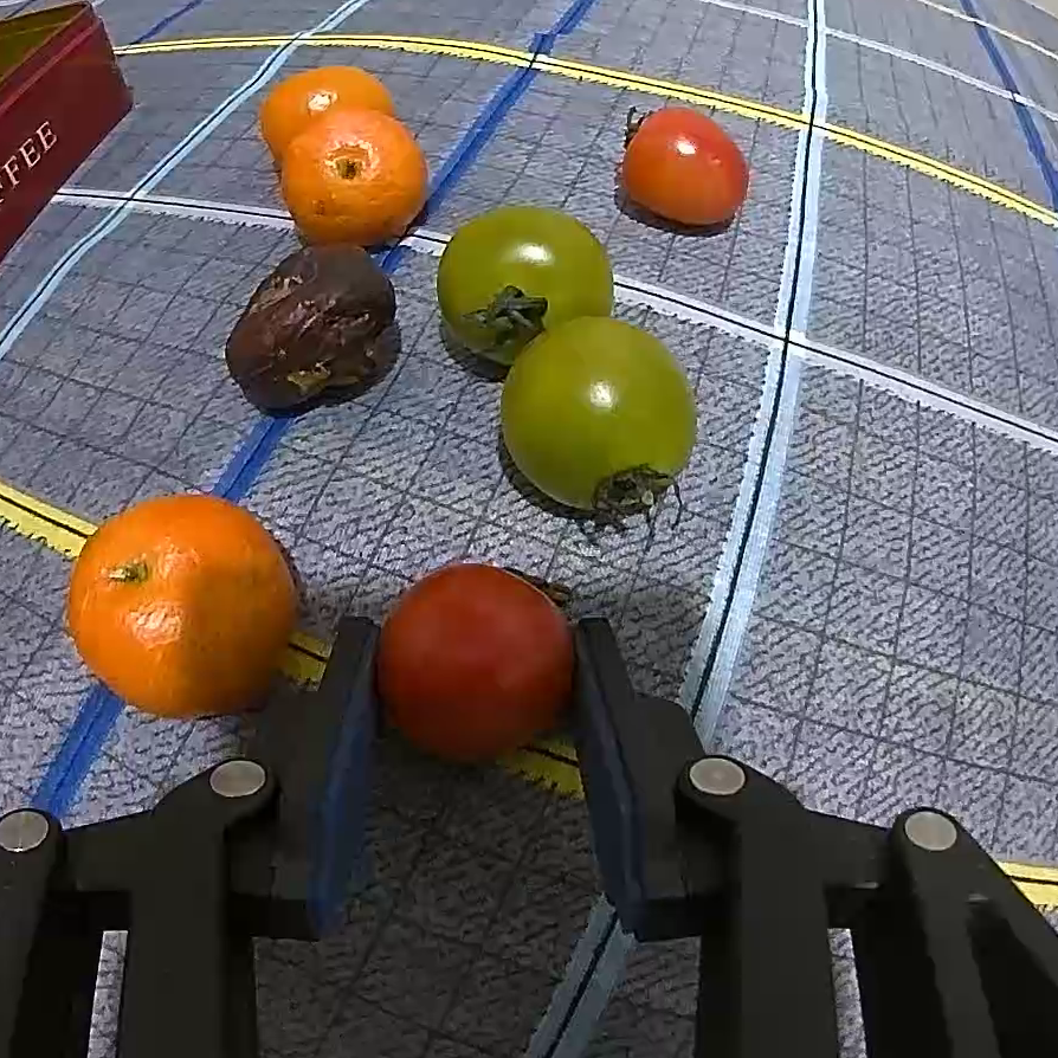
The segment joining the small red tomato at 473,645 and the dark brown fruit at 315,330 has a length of 7.0 cm.
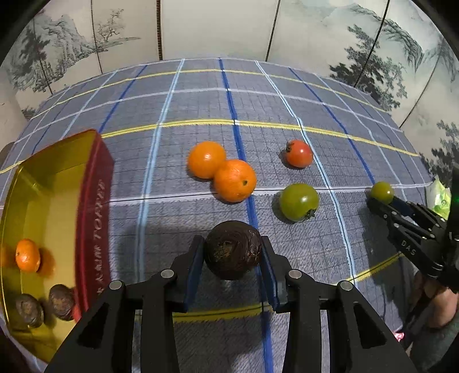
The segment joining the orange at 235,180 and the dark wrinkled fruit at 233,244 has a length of 6.0 cm.
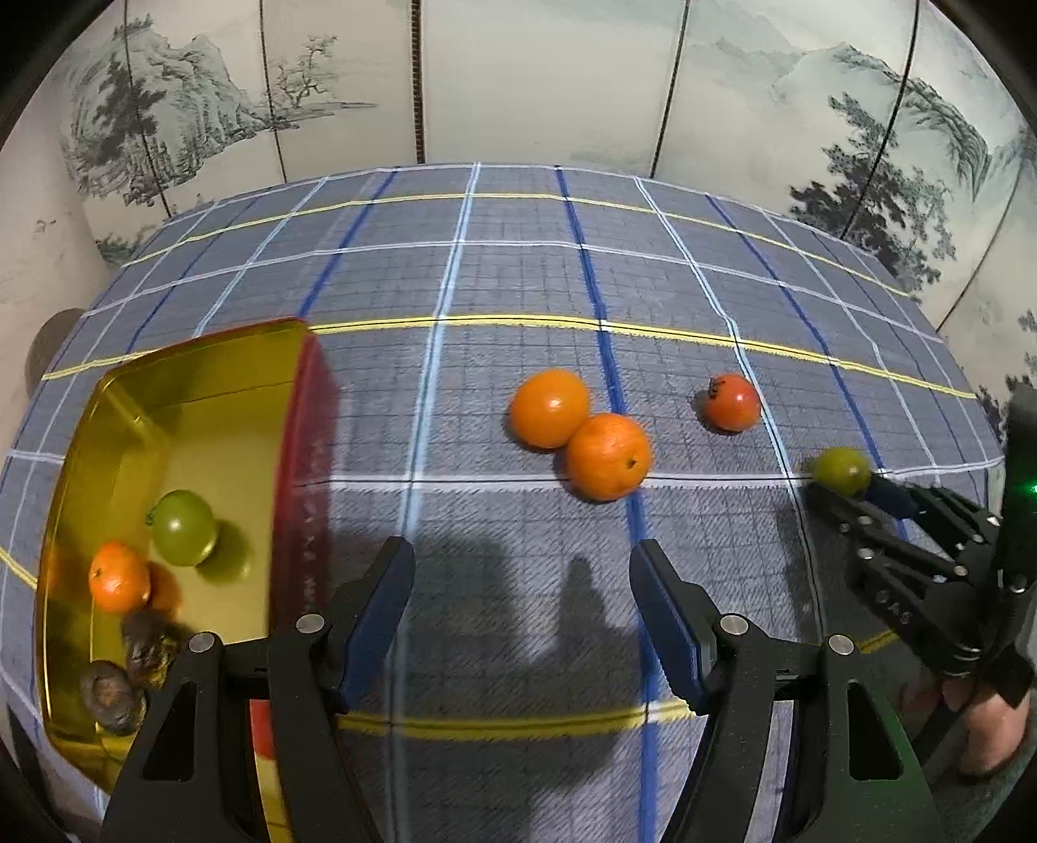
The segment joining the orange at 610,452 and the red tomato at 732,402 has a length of 8.5 cm.
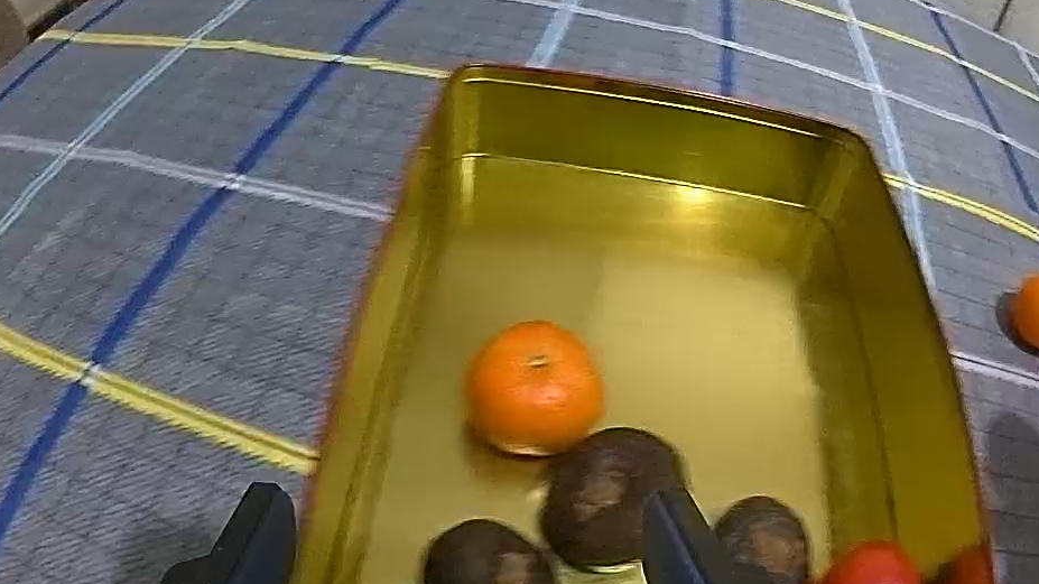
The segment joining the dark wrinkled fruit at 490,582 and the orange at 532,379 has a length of 5.8 cm.
